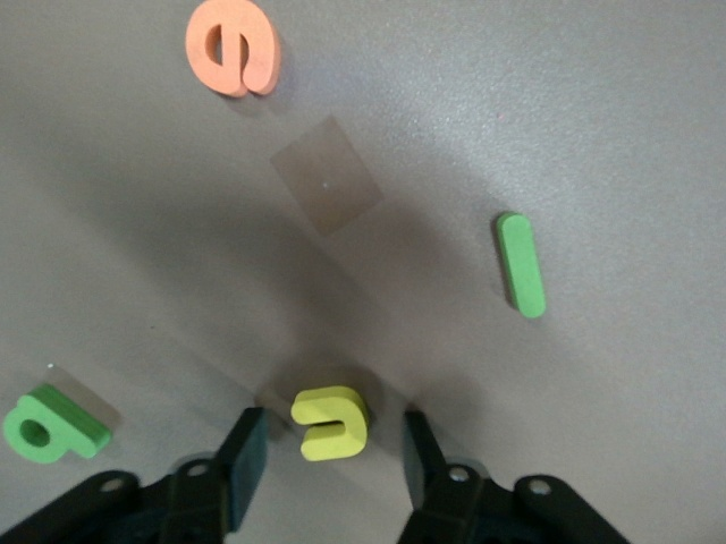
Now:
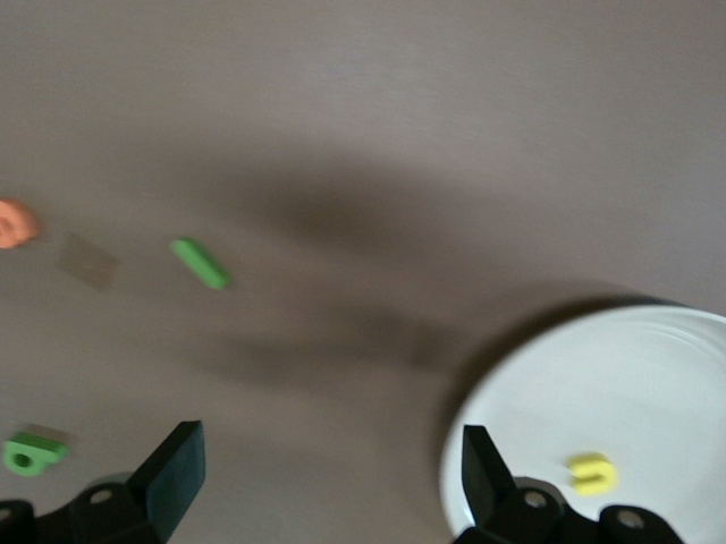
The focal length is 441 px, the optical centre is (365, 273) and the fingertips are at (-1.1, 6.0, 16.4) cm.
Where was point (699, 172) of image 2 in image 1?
out of view
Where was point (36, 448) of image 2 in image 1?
[63, 420]
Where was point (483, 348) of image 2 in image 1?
out of view
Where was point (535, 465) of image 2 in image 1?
out of view
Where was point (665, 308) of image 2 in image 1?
out of view
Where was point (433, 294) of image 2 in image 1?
out of view
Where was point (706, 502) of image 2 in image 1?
out of view
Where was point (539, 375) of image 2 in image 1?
out of view
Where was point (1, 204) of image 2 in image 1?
[258, 12]
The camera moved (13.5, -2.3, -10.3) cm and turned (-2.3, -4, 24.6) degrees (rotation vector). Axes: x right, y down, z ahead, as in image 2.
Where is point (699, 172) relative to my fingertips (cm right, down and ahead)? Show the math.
Same point in image 1: out of view, so can't triangulate
Depth by eye ≈ 21.4 cm
Right of the camera ≈ 16.4 cm
Down from the camera ≈ -5.0 cm
From the fingertips = (right, down, depth) − fingertips = (16.4, -5.0, 21.4) − (-1.1, 6.0, 16.4) = (17.5, -11.0, 5.0) cm
Is that point where the fingertips would close? no
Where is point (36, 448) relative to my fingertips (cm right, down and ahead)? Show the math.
Same point in image 1: (63, 420)
Lens distortion: small
With the camera's turn undone = (63, 420) rotated by (2.3, 4, -24.6) degrees = (189, 495)
Shift in x = 189 − 36 = 153 px
Pixels from centre = 189 − 365 = -176 px
Depth = (focal length × move right − pixels from centre × move ahead) ÷ shift = (441 × 13.5 − (-176) × (-10.3)) ÷ 153 = (5953.5 − 1812.8) ÷ 153 = 4140.7 ÷ 153 = 27.1 cm
Right of the camera ≈ -20.5 cm
Down from the camera ≈ 10.9 cm
From the fingertips = (right, down, depth) − fingertips = (-20.5, 10.9, 27.1) − (-1.1, 6.0, 16.4) = (-19.4, 4.9, 10.7) cm
Is that point where the fingertips would close? no
